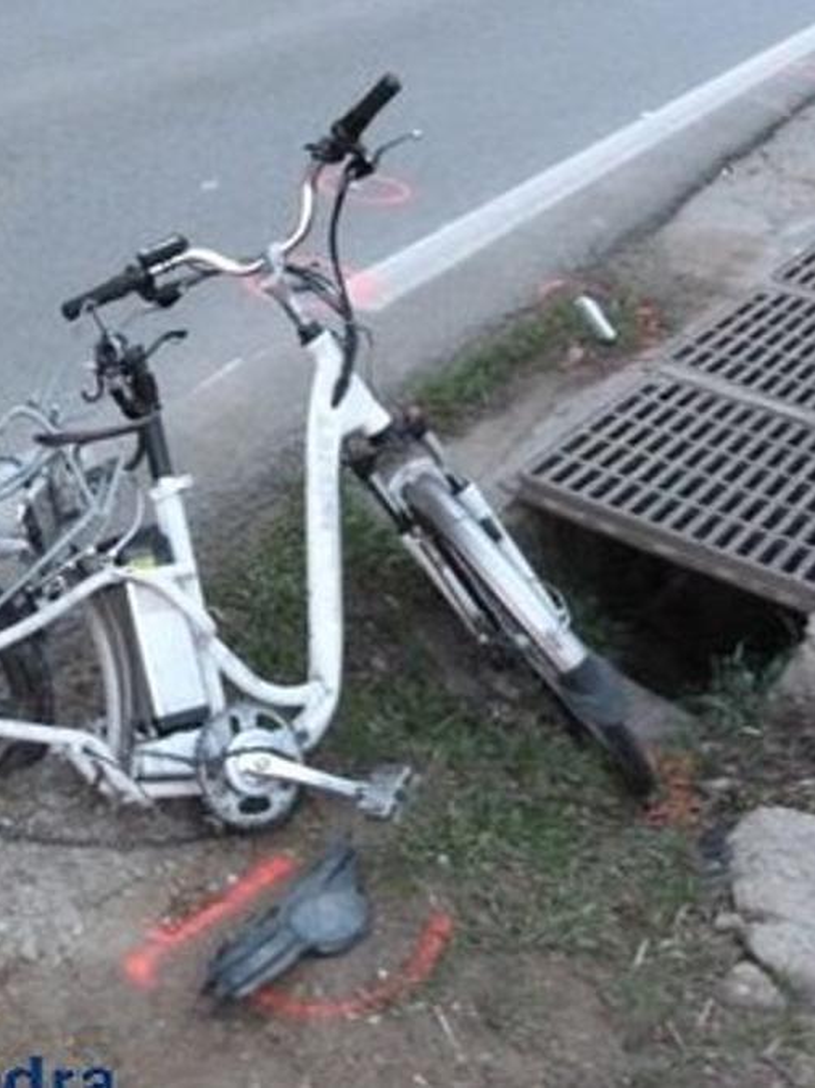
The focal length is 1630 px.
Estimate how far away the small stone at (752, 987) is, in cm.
300.0
